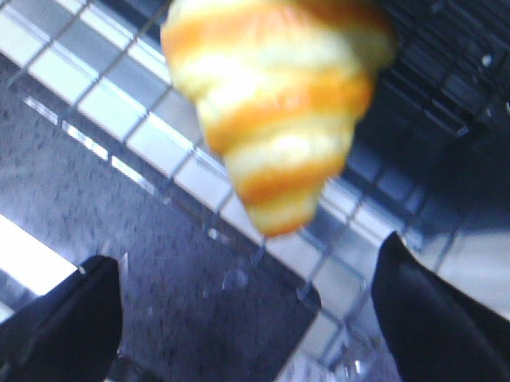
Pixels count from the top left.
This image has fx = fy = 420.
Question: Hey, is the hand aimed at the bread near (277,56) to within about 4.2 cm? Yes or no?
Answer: no

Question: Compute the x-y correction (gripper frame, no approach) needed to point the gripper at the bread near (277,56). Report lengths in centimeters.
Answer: Move the gripper 1.0 cm right and 5.7 cm up.

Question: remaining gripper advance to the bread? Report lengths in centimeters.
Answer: The bread is 4.5 cm ahead.

